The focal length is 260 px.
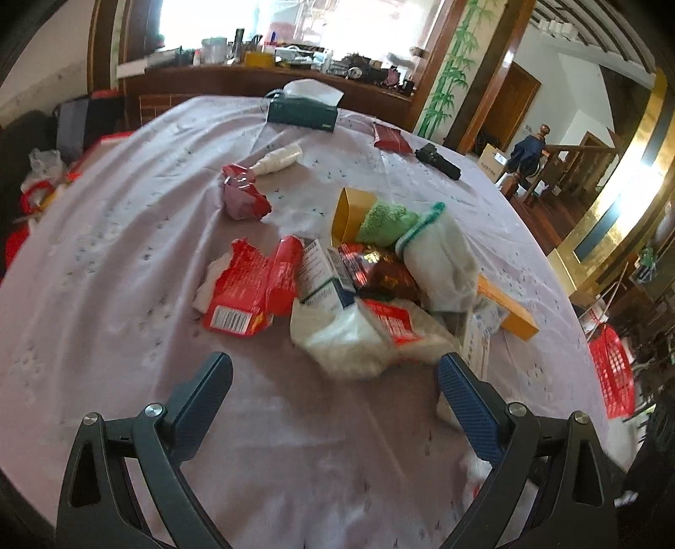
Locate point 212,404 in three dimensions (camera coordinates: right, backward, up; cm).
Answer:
(-4.8, -8.5, -4.9)

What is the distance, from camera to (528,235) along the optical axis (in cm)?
44.8

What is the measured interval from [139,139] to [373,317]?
20.42 inches

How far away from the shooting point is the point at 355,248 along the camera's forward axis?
0.694ft

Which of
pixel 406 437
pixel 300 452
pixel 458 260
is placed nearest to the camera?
pixel 300 452

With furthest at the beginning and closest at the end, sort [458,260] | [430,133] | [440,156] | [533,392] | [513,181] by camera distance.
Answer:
1. [513,181]
2. [430,133]
3. [440,156]
4. [533,392]
5. [458,260]

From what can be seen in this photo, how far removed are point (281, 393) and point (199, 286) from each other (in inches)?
4.33

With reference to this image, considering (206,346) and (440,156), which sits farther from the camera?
(440,156)

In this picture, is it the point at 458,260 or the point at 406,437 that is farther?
the point at 458,260

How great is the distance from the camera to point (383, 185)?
0.386 m

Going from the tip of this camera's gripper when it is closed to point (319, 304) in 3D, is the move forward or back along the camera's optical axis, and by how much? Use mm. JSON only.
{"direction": "forward", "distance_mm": 50}

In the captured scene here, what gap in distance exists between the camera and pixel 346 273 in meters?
0.198

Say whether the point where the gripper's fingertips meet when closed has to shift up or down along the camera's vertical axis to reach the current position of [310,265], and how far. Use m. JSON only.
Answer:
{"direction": "up", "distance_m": 0.046}

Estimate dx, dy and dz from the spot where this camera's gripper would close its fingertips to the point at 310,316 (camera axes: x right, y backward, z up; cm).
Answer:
(-1.5, -2.6, 1.3)

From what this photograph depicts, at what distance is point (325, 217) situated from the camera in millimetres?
297

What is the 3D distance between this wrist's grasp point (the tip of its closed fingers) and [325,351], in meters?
0.012

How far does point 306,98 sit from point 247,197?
37.7 cm

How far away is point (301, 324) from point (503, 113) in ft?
17.521

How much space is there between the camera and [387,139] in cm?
50.7

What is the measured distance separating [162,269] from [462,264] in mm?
255

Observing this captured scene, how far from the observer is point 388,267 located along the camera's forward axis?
0.645 feet

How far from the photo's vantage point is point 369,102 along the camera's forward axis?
2.368 ft

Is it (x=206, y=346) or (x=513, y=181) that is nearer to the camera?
(x=206, y=346)

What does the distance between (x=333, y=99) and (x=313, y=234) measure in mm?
375

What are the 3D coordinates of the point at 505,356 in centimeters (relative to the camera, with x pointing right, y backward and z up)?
(18.5, -23.1, -8.3)

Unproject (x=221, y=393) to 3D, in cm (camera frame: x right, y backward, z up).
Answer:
(-4.8, -9.4, -4.7)

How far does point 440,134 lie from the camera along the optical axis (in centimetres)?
94.0
